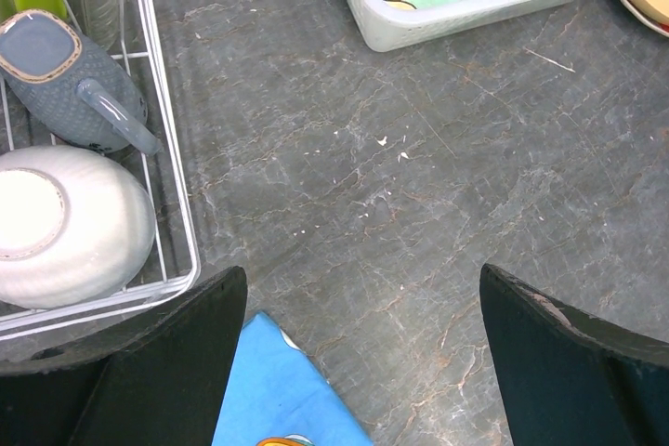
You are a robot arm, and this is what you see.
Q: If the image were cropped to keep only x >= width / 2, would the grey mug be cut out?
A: yes
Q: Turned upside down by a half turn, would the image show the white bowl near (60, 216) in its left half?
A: no
